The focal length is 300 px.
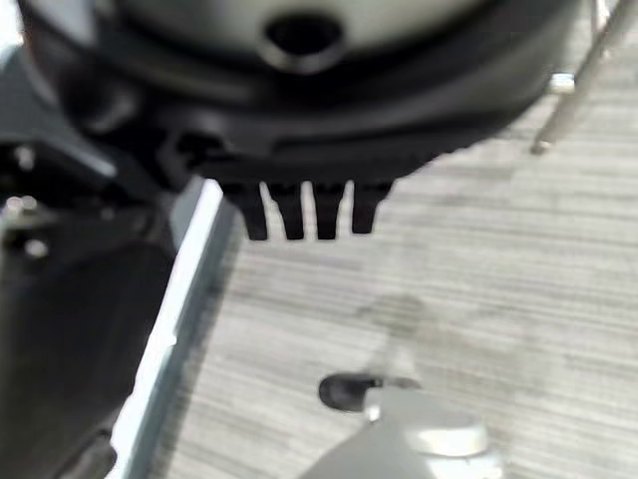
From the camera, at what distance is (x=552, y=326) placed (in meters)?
0.530

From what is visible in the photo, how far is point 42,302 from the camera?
90 millimetres

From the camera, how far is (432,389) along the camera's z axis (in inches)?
22.28

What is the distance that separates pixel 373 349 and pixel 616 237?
48.4cm

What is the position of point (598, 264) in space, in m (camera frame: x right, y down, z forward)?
(0.502, 0.027, 0.534)

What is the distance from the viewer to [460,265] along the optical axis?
0.616 m

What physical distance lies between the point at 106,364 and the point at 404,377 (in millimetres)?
567

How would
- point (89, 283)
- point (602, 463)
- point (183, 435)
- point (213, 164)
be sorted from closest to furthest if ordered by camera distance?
point (213, 164) < point (89, 283) < point (602, 463) < point (183, 435)

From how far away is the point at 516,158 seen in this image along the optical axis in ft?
2.117

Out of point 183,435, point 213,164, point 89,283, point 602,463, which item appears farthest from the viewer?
point 183,435

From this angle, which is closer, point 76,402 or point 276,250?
point 76,402

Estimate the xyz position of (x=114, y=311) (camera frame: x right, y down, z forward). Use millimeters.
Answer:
(-79, 24, 117)

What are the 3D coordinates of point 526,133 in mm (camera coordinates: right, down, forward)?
(456, -254, 654)

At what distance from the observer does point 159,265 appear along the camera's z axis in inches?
5.10

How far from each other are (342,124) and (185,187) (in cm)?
7.1

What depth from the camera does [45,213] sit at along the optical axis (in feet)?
0.289

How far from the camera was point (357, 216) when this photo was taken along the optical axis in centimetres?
13.6

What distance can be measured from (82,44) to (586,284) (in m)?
0.712

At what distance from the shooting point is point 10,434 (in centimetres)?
9.7

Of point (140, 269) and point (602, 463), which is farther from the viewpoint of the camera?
point (602, 463)

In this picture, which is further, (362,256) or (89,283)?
(362,256)

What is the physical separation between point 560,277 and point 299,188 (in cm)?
63.9

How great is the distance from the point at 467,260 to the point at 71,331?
2.108 ft
